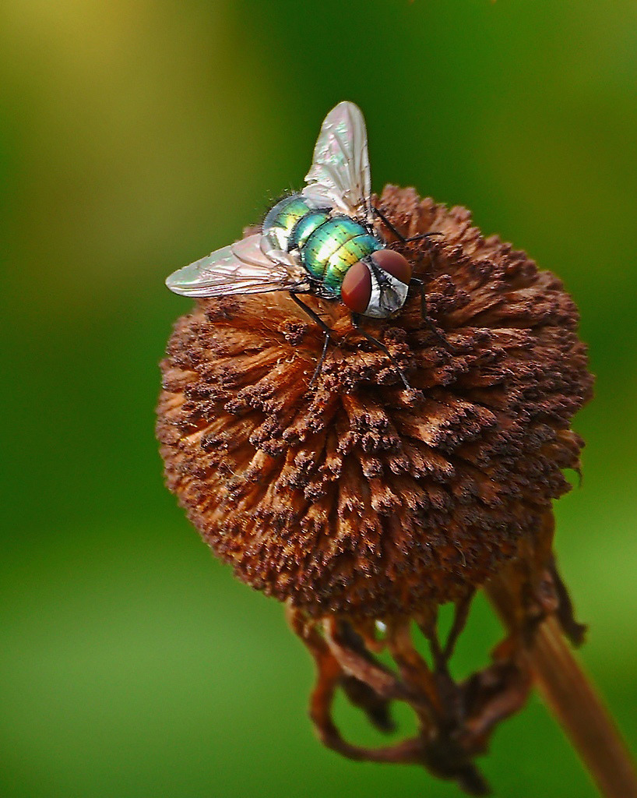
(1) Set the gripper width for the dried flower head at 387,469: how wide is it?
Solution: 0.015 meters
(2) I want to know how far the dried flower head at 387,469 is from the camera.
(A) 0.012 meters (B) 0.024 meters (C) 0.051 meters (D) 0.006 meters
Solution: C
